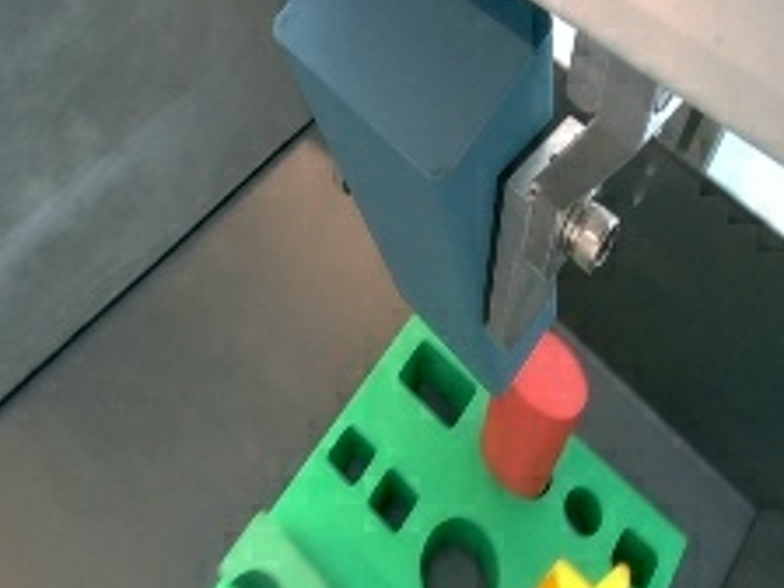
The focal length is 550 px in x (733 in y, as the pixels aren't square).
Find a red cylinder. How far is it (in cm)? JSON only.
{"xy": [526, 428], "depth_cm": 31.5}
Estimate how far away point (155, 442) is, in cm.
44.6
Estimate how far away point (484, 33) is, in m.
0.105
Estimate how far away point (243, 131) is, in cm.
54.7
